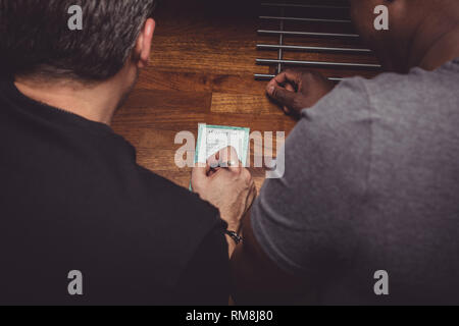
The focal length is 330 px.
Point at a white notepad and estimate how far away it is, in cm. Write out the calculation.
Location: (221, 142)
Endpoints: (197, 143), (248, 140)
Size in the image = √((248 − 197)² + (143 − 140)²) = 51 px
Physical size ≈ 9.3 cm
Depth = focal length × physical size / size in the image = 330 × 9.3 / 51 = 60.2 cm
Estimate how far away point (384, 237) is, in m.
0.321
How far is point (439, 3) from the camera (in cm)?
39.4
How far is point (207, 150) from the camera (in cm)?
60.9
